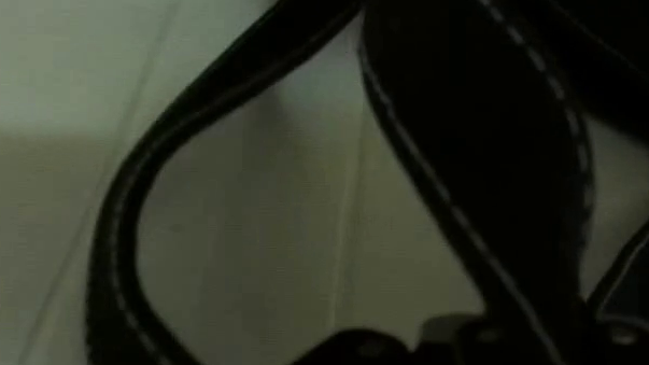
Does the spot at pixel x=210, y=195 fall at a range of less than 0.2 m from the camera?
No.
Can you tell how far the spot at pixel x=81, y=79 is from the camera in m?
0.278
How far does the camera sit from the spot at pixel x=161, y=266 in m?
0.237
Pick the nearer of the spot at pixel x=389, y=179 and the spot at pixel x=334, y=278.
spot at pixel x=334, y=278
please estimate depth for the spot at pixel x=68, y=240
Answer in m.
0.232
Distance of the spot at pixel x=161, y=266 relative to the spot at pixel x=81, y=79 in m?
0.081
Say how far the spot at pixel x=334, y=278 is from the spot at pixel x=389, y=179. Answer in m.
0.057
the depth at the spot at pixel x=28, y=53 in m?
0.277
